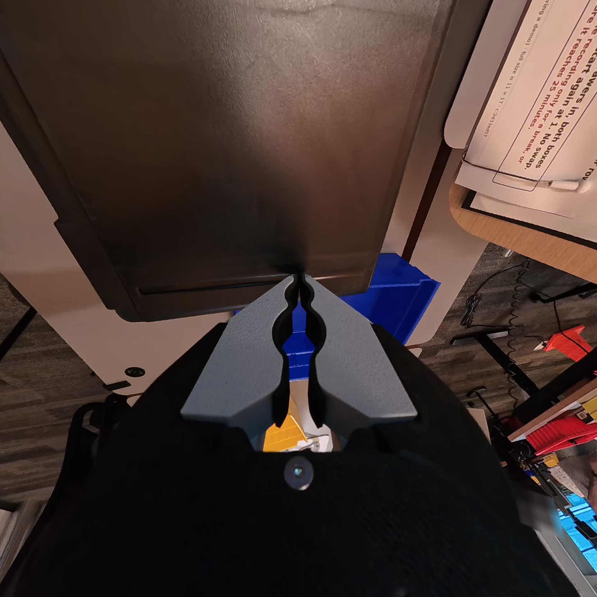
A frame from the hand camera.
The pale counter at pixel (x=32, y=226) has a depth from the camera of 29.2 centimetres.
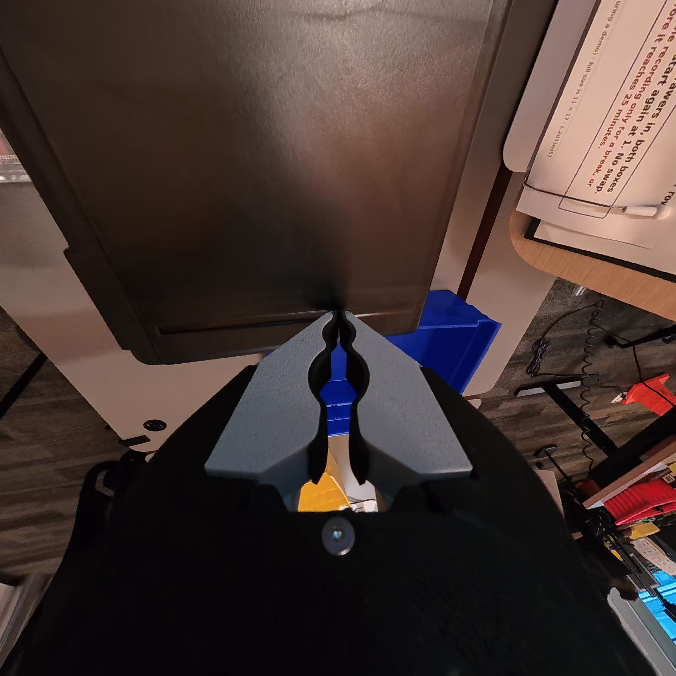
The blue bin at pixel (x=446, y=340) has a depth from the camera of 44.7 centimetres.
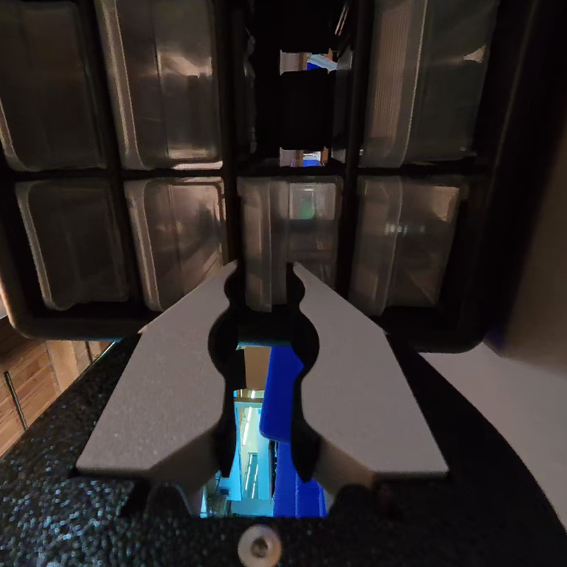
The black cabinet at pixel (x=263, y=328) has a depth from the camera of 15.0 centimetres.
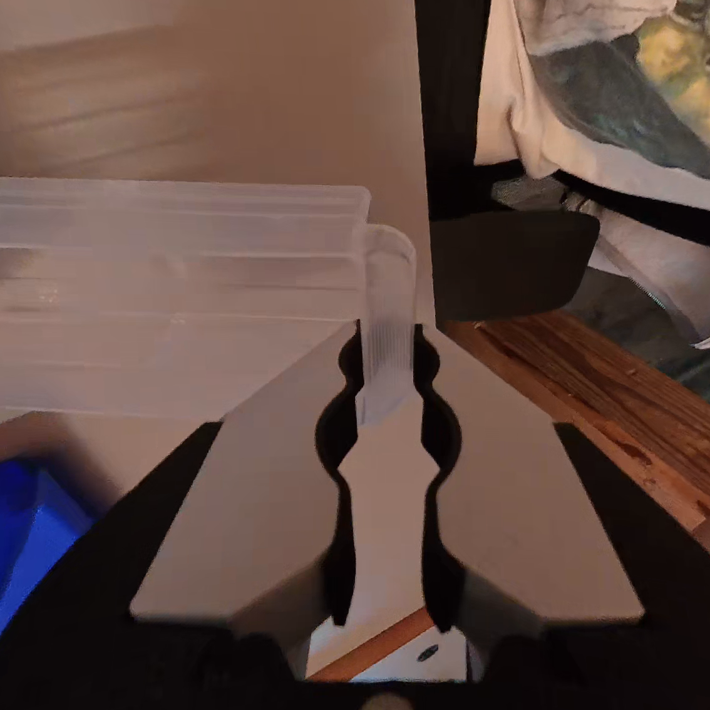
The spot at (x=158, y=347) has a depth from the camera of 17.6 centimetres.
